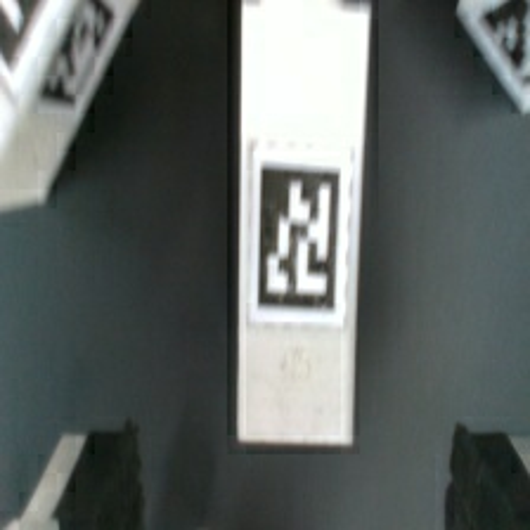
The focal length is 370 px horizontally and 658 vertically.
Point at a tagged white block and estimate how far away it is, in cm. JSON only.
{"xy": [304, 76], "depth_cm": 9.0}
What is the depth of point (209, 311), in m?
0.12
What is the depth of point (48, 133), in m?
0.10
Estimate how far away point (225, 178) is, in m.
0.12
